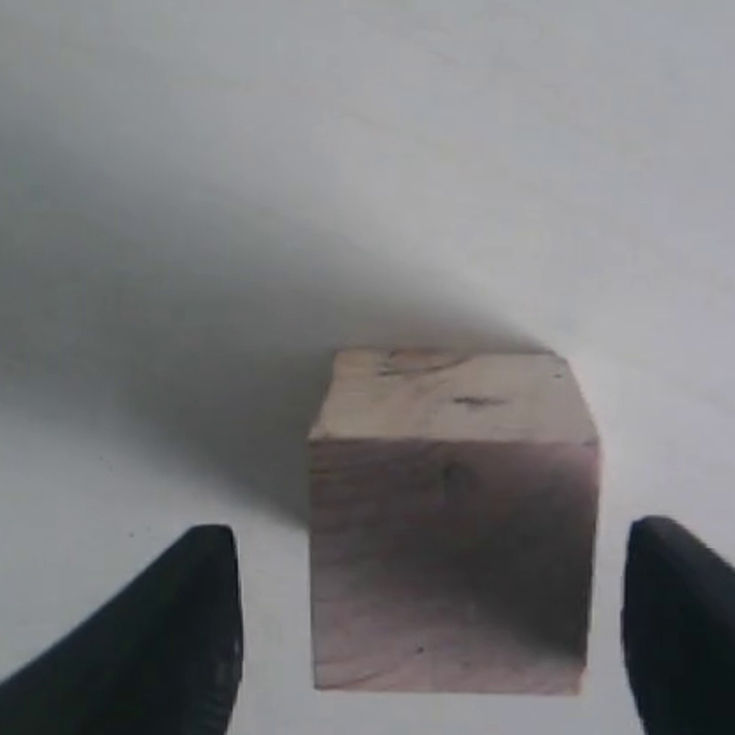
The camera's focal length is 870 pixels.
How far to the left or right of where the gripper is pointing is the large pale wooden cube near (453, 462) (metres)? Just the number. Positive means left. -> -0.003
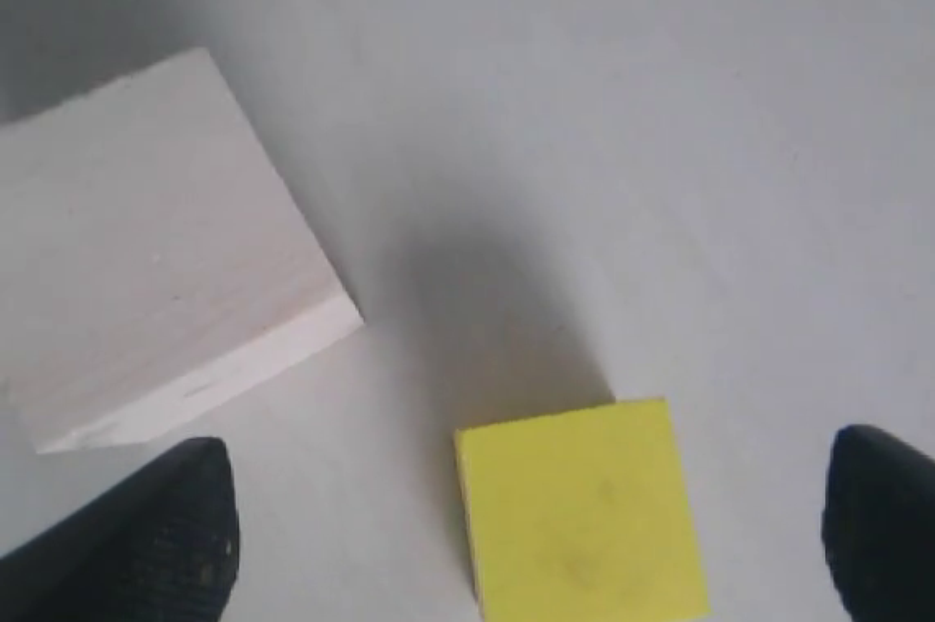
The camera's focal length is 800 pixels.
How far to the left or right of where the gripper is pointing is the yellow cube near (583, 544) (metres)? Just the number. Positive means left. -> -0.016
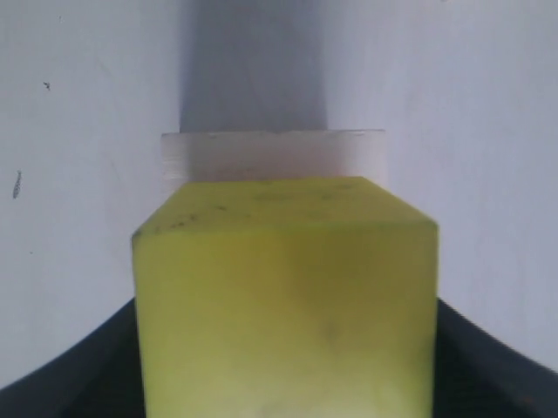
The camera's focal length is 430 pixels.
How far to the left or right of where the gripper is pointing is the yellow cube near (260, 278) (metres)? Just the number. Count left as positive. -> 0.005
